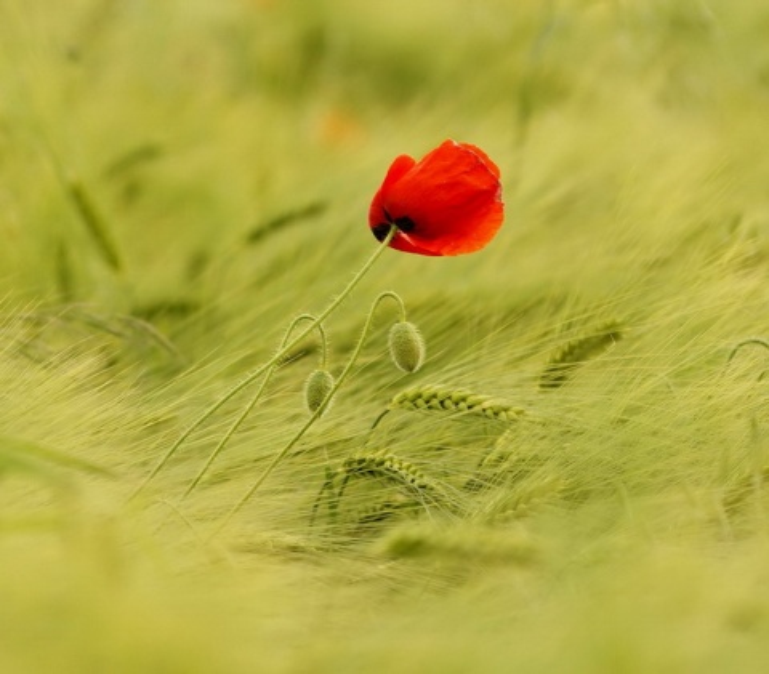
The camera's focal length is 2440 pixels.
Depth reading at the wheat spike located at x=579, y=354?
The wheat spike located at x=579, y=354 sits about 1.054 meters away.
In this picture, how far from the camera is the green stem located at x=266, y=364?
I'd say 0.939 meters.
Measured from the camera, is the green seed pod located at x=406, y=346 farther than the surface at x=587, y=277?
no
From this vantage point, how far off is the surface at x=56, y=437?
0.962 meters from the camera.
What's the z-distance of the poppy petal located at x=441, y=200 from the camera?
Roughly 0.960 meters from the viewpoint.
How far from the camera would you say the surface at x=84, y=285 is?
The surface at x=84, y=285 sits about 1.269 meters away.
